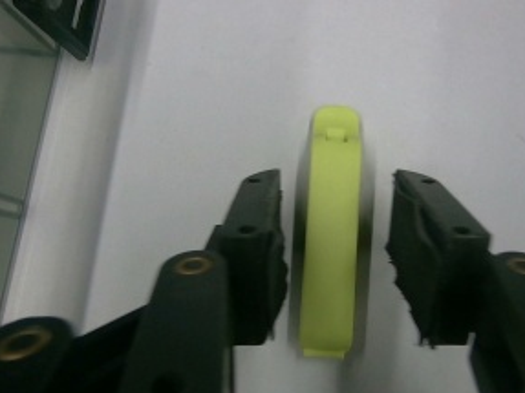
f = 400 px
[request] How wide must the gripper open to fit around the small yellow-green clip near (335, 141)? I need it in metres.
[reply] 0.012 m
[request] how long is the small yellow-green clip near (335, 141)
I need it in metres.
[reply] 0.063 m
